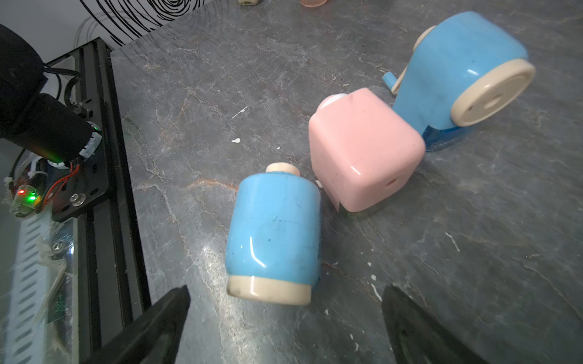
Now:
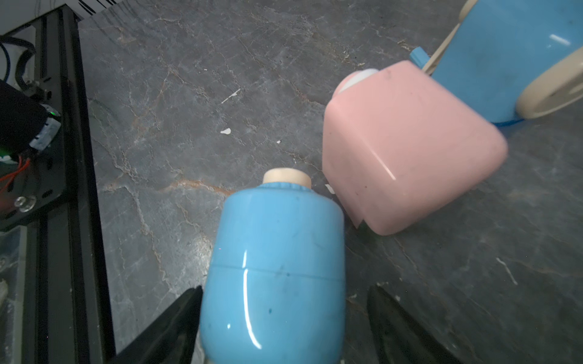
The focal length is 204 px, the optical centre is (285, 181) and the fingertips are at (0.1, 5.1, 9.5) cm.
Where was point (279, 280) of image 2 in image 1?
[274, 223]
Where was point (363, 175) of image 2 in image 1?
[334, 166]
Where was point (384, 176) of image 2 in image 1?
[344, 164]
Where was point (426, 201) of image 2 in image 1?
[371, 180]
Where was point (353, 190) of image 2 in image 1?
[331, 179]
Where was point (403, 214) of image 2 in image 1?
[359, 190]
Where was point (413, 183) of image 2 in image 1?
[362, 168]
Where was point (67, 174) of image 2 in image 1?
[109, 176]
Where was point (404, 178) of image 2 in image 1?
[356, 165]
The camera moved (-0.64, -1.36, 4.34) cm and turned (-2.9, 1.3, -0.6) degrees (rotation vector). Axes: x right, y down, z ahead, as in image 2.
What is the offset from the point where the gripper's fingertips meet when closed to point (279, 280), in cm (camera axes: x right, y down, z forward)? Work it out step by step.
In image 1: (274, 223)
Lens distortion: small
With the camera's turn undone = (274, 223) rotated by (2.9, -1.3, 0.6) degrees = (269, 212)
Shift in y = 212 - 280 = -68 px
Pixels from centre = 212 - 181 = 31 px
Depth = (focal length * move down - pixels from centre * move ahead) / shift = (204 * (-1.36) - 31 * 4.34) / (-68) = (-277.44 - 134.54) / (-68) = -411.98 / (-68) = 6.1 cm
Right of the camera: about -0.2 cm
Down from the camera: about 2.7 cm
Offset = (right, down, depth) - fingertips = (-0.2, 2.7, 6.1) - (0.1, 5.1, 9.5) = (-0.3, -2.4, -3.4) cm
Is that point where the fingertips would close? no
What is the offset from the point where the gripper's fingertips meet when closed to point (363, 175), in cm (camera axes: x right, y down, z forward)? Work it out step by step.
In image 1: (334, 166)
Lens distortion: small
With the camera's turn undone = (334, 166) rotated by (2.9, -1.3, 0.6) degrees = (330, 156)
Shift in x = 330 - 363 = -33 px
Pixels from centre = 330 - 285 = 45 px
Depth = (focal length * move right - pixels from centre * move ahead) / shift = (204 * (-0.64) - 45 * 4.34) / (-33) = (-130.56 - 195.3) / (-33) = -325.86 / (-33) = 9.9 cm
Right of the camera = (x - centre x) * depth / focal length = (363 - 285) * 9.9 / 204 = 3.8 cm
Down from the camera = (y - centre y) * depth / focal length = (175 - 181) * 9.9 / 204 = -0.3 cm
Offset = (right, down, depth) - fingertips = (3.8, -0.3, 9.9) - (0.1, 5.1, 9.5) = (3.7, -5.4, 0.4) cm
Is that point where the fingertips would close? no
